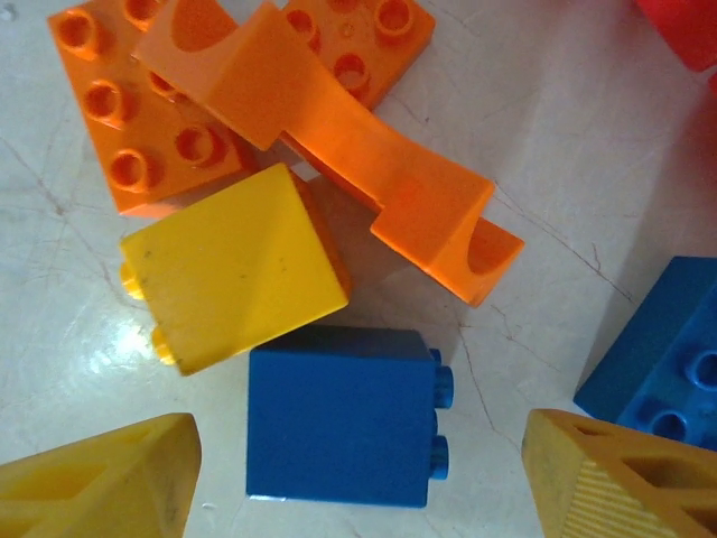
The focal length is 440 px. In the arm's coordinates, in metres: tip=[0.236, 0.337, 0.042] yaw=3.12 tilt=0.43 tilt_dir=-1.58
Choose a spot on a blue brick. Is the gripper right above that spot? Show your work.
Blue brick: at (336, 415)
Spot straight below the gripper: (360, 436)
Error right in the image ≈ -0.005 m
Error up in the image ≈ 0.005 m
Image right, in the arm's axes = (cos(yaw), sin(yaw)) = (cos(3.12), sin(3.12)) = (-1.000, 0.022)
Image up, in the arm's axes = (-sin(yaw), cos(yaw)) = (-0.022, -1.000)
Move = error right · image right + error up · image up = -0.005 · (-1.000, 0.022) + 0.005 · (-0.022, -1.000) = (0.005, -0.005) m
Target = tip + move = (0.236, 0.337) + (0.005, -0.005) = (0.241, 0.332) m
Distance to move = √(0.005² + (-0.005)²) = 0.007 m
Lined up (within 0.02 m)? 0.007 < 0.02, so yes
